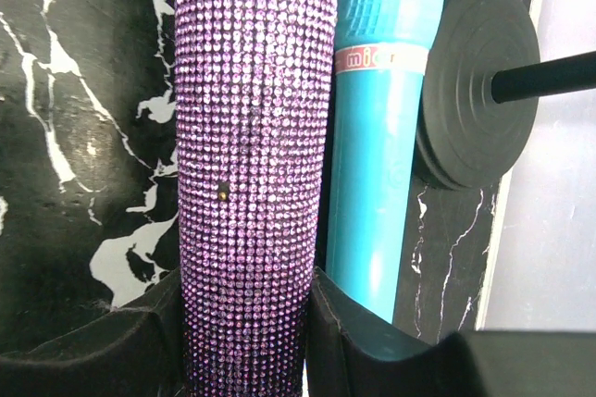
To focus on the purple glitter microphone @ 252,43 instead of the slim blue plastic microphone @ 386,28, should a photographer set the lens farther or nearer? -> nearer
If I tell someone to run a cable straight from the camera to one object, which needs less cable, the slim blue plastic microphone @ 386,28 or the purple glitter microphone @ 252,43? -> the purple glitter microphone
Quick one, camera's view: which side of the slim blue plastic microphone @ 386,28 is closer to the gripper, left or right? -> left
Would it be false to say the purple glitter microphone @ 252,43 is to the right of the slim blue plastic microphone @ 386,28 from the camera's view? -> yes
